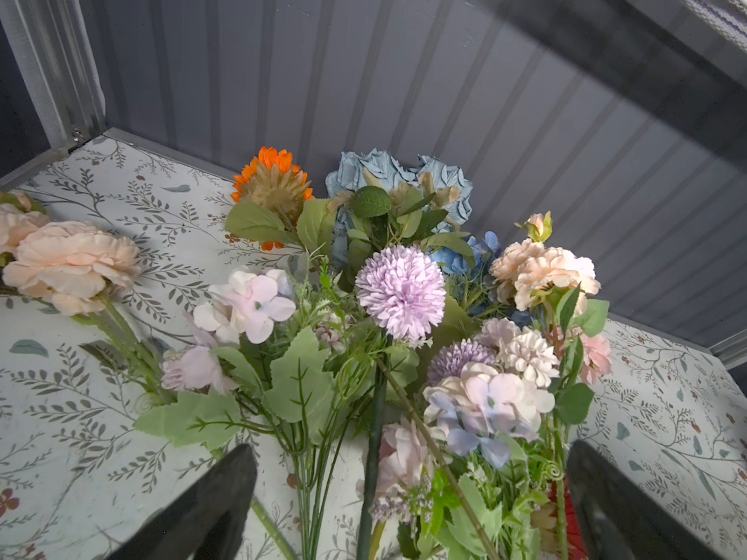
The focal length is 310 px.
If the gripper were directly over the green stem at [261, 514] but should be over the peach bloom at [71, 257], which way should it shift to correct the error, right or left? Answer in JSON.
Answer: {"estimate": "left"}
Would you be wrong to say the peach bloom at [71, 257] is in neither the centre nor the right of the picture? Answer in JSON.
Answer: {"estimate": "no"}
